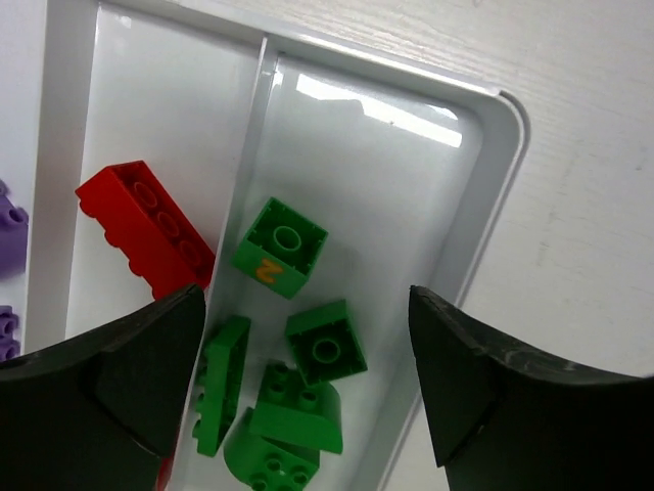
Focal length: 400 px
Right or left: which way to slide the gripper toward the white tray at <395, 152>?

From what I can see, right.

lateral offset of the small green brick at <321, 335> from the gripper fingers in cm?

Estimate: 0.6 cm to the right.

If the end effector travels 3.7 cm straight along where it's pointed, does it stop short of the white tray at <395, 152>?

Yes.

